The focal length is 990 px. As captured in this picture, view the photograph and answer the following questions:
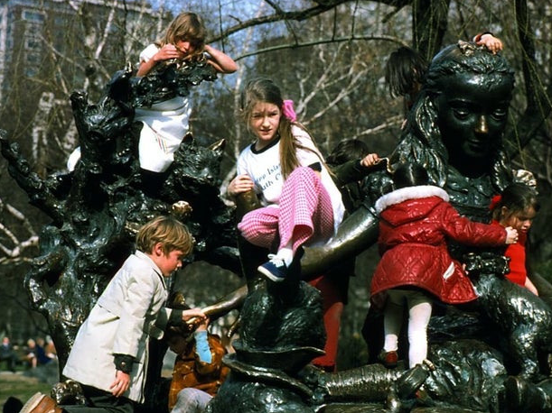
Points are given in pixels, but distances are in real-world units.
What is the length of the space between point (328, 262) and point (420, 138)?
74 centimetres

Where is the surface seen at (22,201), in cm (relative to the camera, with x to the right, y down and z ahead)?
(-463, -9, 1808)

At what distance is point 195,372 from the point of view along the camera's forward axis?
17.0 feet

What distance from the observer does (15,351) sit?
34.2 metres

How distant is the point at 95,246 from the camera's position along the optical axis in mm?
5445

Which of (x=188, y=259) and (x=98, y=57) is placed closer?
(x=188, y=259)

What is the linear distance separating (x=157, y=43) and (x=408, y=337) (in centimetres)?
246

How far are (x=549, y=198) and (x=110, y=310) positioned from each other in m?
19.4

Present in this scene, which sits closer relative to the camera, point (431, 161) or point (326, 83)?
point (431, 161)

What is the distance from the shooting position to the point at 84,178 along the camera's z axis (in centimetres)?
549

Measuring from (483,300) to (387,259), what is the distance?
0.47 metres

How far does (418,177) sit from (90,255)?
77.2 inches

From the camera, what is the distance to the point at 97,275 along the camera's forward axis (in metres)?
5.43

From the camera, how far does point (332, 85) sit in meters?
17.2

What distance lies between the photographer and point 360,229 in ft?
15.1

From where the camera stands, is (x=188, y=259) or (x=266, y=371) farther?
(x=188, y=259)

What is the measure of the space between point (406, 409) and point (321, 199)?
1.12m

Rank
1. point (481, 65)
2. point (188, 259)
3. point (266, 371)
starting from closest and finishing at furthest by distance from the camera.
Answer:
point (266, 371) < point (481, 65) < point (188, 259)

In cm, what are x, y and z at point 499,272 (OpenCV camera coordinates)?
(98, 29, 435)

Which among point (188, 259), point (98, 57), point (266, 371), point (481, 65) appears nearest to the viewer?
point (266, 371)

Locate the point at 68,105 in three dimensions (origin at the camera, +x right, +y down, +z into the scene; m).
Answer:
(-3.21, -1.56, 15.31)

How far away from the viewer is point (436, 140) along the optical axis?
4669 millimetres

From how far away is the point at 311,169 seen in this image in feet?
15.2
